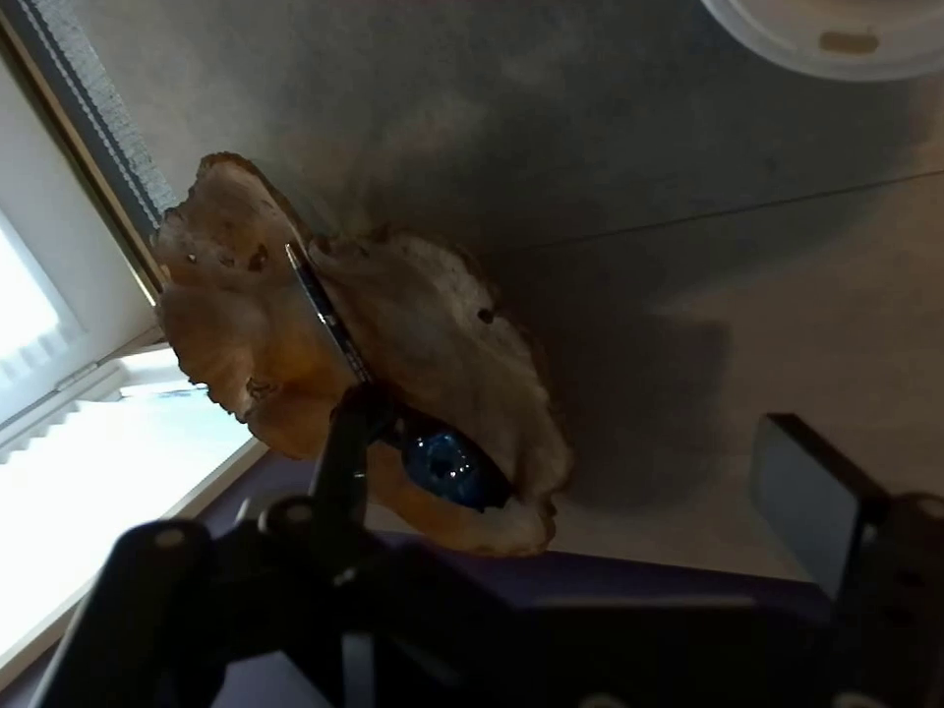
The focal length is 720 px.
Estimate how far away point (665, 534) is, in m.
0.459
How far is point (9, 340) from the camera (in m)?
1.694
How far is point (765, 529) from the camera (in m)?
0.415
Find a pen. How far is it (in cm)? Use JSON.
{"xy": [330, 314], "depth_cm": 45.2}
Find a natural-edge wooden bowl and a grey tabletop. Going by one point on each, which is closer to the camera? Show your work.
Natural-edge wooden bowl: pixel (422, 355), depth ≈ 45.0 cm
Grey tabletop: pixel (855, 256), depth ≈ 30.1 cm
Comparison: 30.1 < 45.0
Closer: grey tabletop
